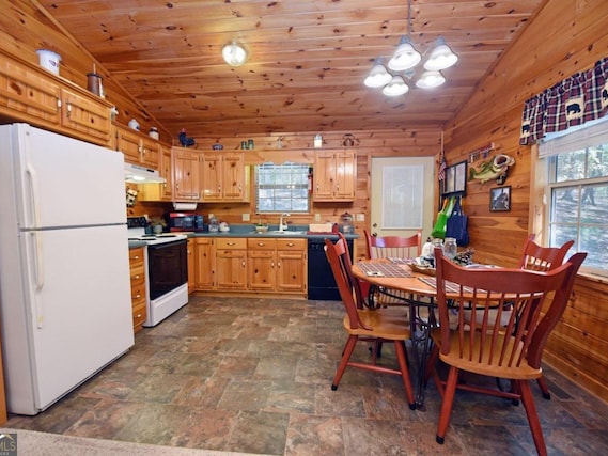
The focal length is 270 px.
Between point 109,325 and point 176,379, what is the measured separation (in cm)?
65

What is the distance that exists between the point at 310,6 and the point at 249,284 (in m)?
3.11

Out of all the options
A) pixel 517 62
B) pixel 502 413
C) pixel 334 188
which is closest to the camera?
pixel 502 413

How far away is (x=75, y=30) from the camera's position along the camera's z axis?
258 centimetres

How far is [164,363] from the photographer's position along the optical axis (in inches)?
81.5

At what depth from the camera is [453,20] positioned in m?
2.56

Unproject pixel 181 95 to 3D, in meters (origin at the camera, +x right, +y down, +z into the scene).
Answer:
(-1.60, -1.71, 3.46)

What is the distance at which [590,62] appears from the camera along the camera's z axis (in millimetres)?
1927

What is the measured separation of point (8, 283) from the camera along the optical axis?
1.43 meters

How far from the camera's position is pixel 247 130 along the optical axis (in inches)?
165

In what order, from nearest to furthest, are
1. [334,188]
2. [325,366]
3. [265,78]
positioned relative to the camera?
[325,366], [265,78], [334,188]

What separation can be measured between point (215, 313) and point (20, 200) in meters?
2.13

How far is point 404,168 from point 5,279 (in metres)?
4.39

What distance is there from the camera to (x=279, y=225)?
4270 mm

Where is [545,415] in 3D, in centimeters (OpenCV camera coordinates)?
(138, 108, 165)

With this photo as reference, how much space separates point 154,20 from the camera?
8.23 ft

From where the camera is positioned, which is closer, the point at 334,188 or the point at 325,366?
the point at 325,366

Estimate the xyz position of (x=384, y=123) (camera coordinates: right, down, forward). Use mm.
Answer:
(1138, -1508, 4018)

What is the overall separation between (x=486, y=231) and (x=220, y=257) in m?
3.19

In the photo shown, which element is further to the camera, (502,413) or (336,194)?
(336,194)

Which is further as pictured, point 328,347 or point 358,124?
point 358,124

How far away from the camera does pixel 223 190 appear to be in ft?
13.2

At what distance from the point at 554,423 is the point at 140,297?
3.16m
